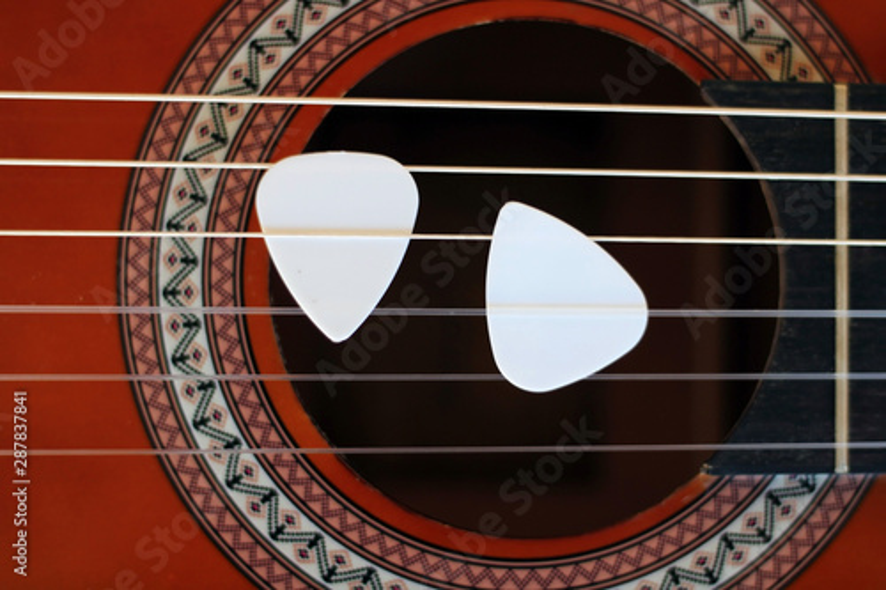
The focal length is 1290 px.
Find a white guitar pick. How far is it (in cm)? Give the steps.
Position in the image: (332, 231)
Edge pixels: (337, 153), (337, 341)
Apparent span = 341 - 153 = 188 px
Real span ≈ 3.0 cm
Distance = focal length * real span / apparent span = 1290 * 3.0 / 188 = 20.6 cm
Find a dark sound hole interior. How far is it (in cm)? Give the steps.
Position in the image: (465, 277)
Edge pixels: (504, 535), (582, 29)
Apparent span = sqrt((582 - 504)^2 + (535 - 29)^2) = 512 px
Real span ≈ 8.6 cm
Distance = focal length * real span / apparent span = 1290 * 8.6 / 512 = 21.7 cm
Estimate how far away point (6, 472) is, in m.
0.218
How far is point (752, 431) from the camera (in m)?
0.209
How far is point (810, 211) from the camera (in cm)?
20.9
